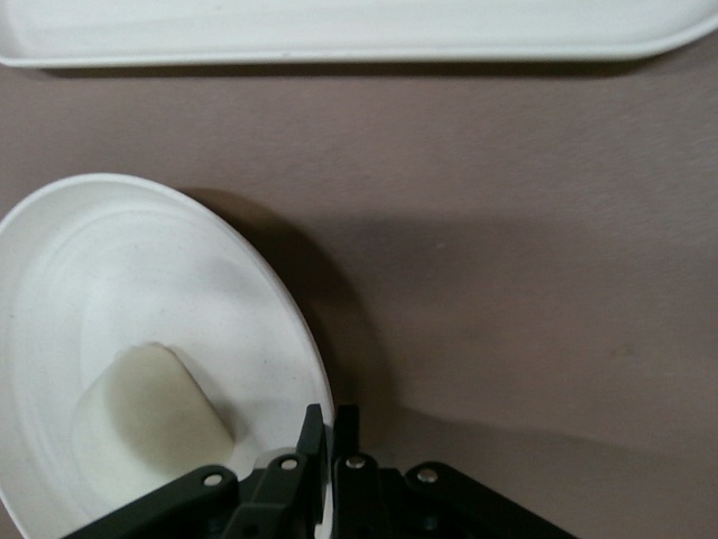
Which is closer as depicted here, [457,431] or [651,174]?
[651,174]

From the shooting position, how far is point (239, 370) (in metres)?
0.182

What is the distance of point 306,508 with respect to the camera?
4.40 inches

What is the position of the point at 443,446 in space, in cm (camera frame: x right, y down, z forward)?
(3.0, 6.4, 15.9)

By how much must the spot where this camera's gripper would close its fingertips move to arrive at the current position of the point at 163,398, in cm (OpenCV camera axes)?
(-6.8, -0.9, 0.8)

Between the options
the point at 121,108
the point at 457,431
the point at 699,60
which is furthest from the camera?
the point at 121,108

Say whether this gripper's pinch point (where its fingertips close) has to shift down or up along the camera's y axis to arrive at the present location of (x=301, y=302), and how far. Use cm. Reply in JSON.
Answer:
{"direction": "up", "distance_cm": 4.8}

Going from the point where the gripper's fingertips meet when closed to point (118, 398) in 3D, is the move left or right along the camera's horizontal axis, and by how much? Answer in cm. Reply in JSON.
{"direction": "left", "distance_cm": 8.2}

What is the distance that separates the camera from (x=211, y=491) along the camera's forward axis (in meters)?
0.104

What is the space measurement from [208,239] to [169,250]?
0.022 m

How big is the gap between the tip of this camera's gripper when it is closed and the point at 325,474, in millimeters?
26

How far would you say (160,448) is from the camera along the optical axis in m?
0.161

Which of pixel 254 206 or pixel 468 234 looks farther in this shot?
pixel 254 206

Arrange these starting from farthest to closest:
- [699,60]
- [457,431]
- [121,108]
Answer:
[121,108] > [457,431] > [699,60]

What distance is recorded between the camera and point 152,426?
0.535 ft

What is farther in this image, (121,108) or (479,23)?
(121,108)

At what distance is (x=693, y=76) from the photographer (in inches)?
4.73

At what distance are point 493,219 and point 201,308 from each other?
0.124 meters

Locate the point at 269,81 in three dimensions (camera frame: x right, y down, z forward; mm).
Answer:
(-35, -72, 165)

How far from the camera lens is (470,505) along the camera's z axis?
0.097m

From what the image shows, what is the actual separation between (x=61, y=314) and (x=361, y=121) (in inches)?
6.91

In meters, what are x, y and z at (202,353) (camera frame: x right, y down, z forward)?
(-0.069, 0.036, 0.188)

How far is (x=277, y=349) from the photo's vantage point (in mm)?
172

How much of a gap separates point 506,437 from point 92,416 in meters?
0.152

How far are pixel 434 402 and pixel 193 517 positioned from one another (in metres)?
0.088

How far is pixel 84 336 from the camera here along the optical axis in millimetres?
214

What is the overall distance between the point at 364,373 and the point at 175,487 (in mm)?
77
